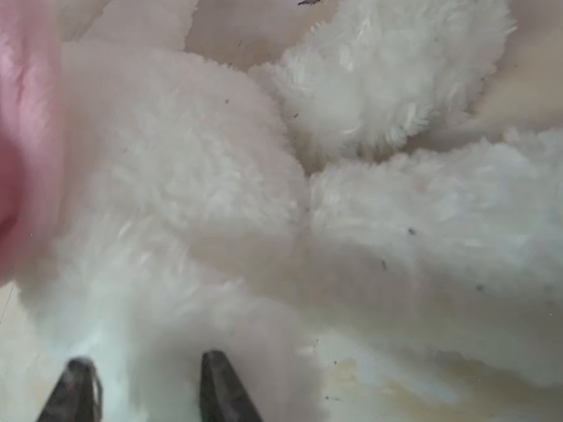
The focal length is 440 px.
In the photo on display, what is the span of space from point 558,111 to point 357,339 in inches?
4.46

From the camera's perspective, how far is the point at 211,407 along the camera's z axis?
0.088m

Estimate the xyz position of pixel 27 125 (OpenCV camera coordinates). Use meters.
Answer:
(-0.061, -0.018, 0.094)

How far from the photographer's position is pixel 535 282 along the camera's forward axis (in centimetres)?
15.1

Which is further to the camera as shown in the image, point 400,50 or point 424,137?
point 424,137

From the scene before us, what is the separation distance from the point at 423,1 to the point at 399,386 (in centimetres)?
13.7

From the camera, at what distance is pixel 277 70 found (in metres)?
0.203

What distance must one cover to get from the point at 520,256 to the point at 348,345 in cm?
7.7

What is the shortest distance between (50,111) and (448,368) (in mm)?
162

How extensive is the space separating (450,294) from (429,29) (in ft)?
0.306

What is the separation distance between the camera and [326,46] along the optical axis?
19.5cm

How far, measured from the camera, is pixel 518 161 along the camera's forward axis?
0.155 meters

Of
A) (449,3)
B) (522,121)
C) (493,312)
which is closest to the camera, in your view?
(493,312)

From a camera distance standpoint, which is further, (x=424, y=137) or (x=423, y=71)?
(x=424, y=137)

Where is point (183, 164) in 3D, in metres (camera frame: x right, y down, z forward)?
(-0.030, -0.013, 0.133)

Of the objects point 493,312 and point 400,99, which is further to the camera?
point 400,99

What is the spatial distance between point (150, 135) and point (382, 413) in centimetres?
13.0

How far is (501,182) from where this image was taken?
154 millimetres

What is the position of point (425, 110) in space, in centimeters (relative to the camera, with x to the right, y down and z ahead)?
(5.4, -4.0, 19.8)

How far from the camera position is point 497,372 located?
0.188 metres

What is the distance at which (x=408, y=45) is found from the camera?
18.7 centimetres

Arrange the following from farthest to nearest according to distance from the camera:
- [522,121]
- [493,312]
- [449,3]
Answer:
[522,121] > [449,3] > [493,312]

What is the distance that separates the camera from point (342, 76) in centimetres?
19.1
